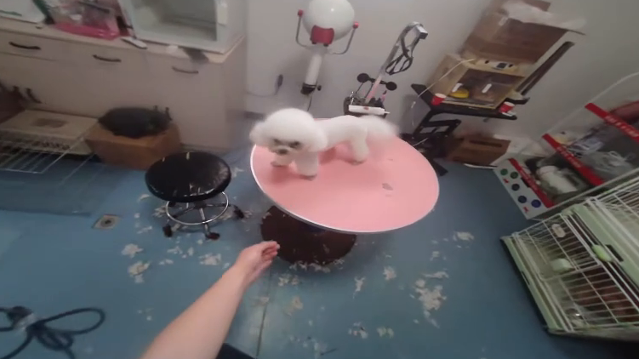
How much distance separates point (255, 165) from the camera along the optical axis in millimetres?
939

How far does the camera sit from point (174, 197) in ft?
3.653

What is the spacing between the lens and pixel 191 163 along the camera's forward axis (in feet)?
4.035

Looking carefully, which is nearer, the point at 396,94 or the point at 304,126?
the point at 304,126

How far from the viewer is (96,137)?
1513mm

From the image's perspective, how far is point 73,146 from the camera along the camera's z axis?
146.2 centimetres

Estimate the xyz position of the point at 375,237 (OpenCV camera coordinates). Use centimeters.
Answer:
(34.0, 45.6, 169.3)

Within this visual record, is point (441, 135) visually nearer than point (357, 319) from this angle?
No

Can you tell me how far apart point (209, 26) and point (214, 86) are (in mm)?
370

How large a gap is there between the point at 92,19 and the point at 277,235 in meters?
1.754

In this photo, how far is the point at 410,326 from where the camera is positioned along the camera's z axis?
140.6cm

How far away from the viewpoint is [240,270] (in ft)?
1.767

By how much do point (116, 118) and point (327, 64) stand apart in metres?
1.368

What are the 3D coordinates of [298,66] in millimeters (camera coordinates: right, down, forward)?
(-148, -1091, 1855)

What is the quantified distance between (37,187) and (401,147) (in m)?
1.947

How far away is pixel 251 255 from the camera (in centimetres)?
58.7

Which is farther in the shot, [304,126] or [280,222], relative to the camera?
[280,222]

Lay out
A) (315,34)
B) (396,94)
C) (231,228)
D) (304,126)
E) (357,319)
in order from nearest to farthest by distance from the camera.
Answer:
(304,126)
(315,34)
(357,319)
(231,228)
(396,94)

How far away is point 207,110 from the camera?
5.293 ft

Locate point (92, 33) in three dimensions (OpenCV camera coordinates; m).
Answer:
(-1.155, -0.985, 1.255)

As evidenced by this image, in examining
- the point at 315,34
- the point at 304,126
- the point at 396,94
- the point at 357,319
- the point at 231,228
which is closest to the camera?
the point at 304,126

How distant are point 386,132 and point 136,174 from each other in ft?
5.181

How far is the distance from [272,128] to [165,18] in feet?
4.044
